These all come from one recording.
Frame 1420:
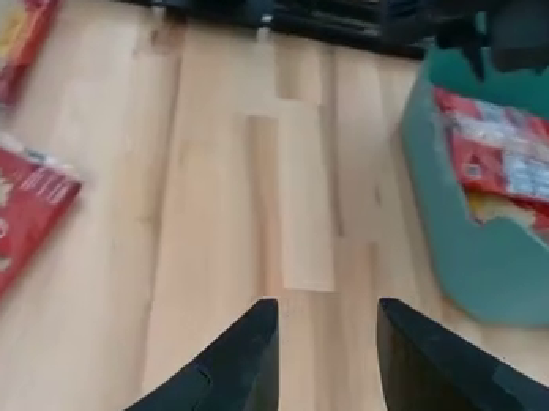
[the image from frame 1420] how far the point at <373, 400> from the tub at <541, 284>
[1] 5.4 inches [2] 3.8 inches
[1]
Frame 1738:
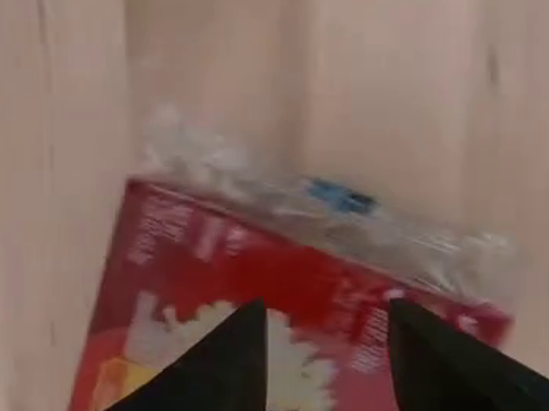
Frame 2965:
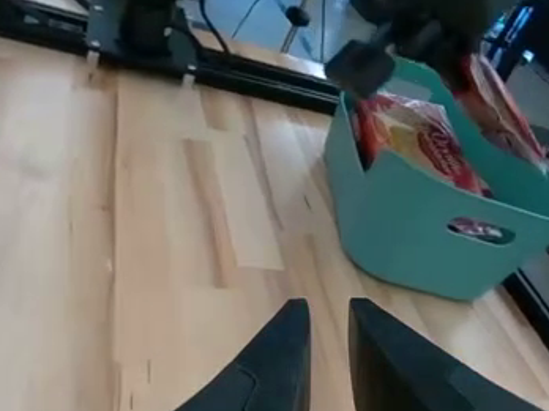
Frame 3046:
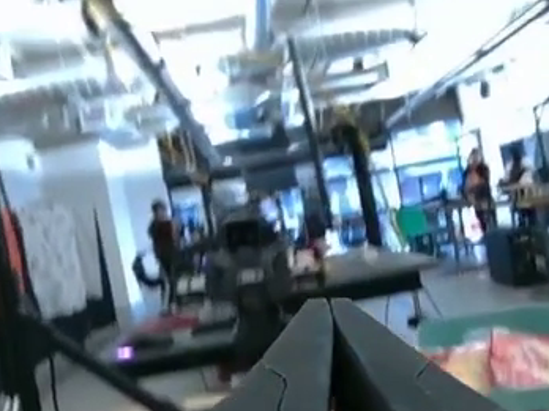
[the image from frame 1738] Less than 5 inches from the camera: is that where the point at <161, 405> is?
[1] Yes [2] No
[1]
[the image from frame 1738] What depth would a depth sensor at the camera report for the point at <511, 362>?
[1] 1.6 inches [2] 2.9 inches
[2]
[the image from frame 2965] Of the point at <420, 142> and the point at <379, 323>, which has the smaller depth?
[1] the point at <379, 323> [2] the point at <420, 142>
[1]
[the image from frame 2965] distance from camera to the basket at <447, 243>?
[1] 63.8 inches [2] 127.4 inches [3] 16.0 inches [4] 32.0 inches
[3]
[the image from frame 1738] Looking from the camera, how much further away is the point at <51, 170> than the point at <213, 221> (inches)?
0.9 inches
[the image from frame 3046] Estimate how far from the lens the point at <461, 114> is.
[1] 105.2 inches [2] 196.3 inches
[2]
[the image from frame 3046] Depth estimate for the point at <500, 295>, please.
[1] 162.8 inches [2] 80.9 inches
[1]
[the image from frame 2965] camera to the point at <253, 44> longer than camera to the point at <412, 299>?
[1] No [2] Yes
[2]
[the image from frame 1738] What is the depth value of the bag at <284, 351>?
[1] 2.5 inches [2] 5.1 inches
[2]
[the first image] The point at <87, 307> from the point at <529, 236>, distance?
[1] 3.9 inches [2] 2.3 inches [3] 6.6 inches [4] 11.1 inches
[4]
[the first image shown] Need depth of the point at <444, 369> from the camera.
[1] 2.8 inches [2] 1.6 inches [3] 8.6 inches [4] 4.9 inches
[1]
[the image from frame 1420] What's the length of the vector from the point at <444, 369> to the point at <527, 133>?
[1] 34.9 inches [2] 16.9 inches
[2]
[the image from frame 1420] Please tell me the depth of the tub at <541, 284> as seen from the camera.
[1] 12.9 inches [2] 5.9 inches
[1]
